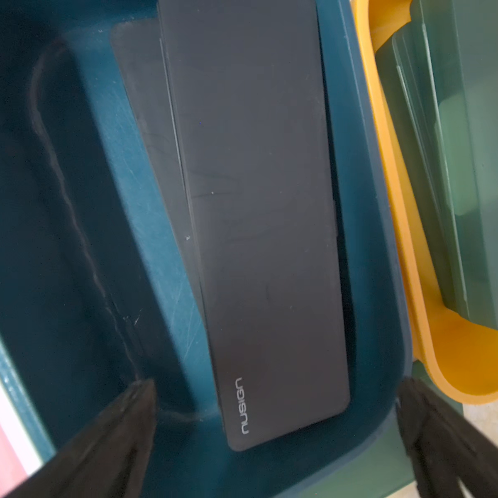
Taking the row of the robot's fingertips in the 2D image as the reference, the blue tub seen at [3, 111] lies above it.
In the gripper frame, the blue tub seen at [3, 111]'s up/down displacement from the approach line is 8 centimetres up.
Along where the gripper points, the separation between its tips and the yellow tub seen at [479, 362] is 7 centimetres.
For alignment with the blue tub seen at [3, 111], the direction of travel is left.
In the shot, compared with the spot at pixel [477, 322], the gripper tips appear lower.
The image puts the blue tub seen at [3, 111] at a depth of 13 centimetres.
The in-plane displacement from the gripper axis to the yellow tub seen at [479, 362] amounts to 14 centimetres to the right and 6 centimetres down.
